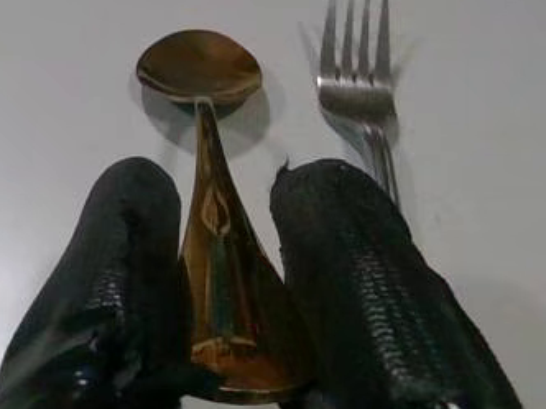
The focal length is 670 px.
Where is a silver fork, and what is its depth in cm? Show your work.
Position in the image: (354, 97)
Edge pixels: (319, 97), (391, 92)
Apparent size = √((391 − 319)² + (97 − 92)²) = 72 px
Actual size ≈ 2.5 cm
Depth = focal length × actual size / apparent size = 670 × 2.5 / 72 = 23.3 cm
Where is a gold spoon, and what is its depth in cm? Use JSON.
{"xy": [249, 329], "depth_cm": 8.2}
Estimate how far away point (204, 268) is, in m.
0.09
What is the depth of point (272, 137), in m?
0.21
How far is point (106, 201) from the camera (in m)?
0.09
